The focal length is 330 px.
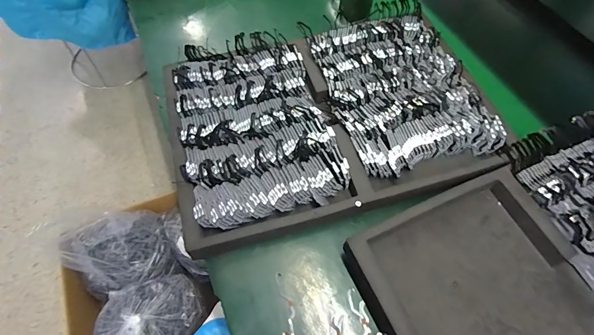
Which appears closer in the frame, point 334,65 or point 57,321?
point 334,65

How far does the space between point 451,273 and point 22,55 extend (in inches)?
74.65

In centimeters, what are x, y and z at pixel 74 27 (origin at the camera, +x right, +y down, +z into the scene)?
(-79.7, -49.9, 117.9)

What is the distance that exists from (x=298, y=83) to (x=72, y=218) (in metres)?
0.78

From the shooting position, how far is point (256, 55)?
0.51m

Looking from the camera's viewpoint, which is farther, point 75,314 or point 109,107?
point 109,107

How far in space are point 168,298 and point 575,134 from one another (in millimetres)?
926

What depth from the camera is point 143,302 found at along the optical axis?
85.2 cm

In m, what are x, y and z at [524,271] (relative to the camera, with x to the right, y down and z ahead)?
(0.251, 0.115, 0.363)

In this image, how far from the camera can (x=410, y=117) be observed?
0.44 metres

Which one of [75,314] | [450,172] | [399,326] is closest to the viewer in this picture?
[399,326]

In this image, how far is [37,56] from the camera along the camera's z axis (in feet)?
4.89

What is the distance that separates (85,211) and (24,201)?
1.346 ft

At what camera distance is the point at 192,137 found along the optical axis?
16.80 inches

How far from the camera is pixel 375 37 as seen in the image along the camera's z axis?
512mm

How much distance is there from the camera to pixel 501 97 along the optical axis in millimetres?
612

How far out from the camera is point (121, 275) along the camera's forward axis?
908 mm

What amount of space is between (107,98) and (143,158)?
0.36m

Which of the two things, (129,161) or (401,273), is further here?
(129,161)

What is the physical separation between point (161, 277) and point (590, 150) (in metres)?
0.98

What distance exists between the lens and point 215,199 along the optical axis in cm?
39.3

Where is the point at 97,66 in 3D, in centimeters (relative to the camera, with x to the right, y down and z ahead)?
(-82.5, -41.8, 136.5)

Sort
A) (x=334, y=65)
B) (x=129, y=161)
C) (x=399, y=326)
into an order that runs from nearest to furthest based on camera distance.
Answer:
(x=399, y=326) < (x=334, y=65) < (x=129, y=161)
